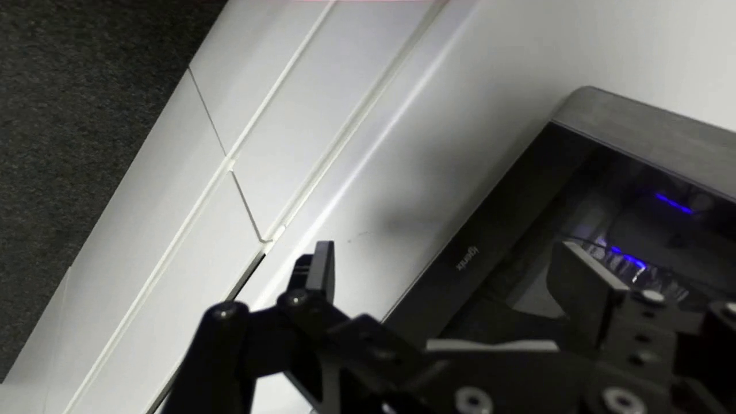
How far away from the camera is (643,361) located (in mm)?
89

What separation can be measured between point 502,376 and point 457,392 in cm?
2.1

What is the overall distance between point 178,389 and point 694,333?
0.131 meters

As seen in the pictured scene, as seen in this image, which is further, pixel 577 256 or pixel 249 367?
pixel 577 256

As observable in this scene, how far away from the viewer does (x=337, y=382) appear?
9.7 centimetres

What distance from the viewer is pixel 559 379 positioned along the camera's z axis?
9.1 centimetres

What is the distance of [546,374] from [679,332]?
0.163ft

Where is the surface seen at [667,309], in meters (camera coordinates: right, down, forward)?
(0.082, 0.028, 0.117)

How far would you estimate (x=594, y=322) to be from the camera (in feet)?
0.446

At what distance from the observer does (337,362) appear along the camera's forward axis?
0.093m

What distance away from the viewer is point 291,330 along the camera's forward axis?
110 millimetres

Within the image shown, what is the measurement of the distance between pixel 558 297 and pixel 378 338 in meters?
0.097

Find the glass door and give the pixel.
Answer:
(517, 229)

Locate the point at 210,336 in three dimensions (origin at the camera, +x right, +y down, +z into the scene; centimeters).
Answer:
(-3.7, 3.0, 9.8)

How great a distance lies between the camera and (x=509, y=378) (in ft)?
0.300

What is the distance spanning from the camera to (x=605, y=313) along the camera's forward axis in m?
0.131
